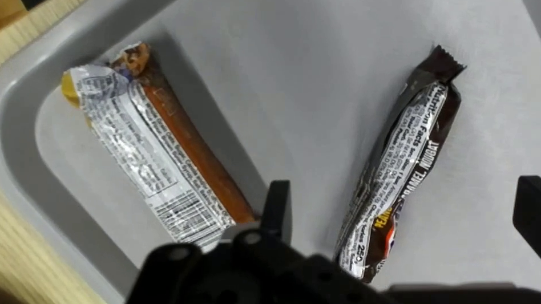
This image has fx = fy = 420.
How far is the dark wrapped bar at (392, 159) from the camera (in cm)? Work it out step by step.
Actual size ≈ 3.1 cm
Endpoints: (372, 149), (426, 175)
Size in the image = √((426 − 372)² + (175 − 149)²) = 60 px
Depth = focal length × actual size / size in the image = 420 × 3.1 / 60 = 21.7 cm
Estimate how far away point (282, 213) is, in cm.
12.9
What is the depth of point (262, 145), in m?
0.233
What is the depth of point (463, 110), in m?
0.226
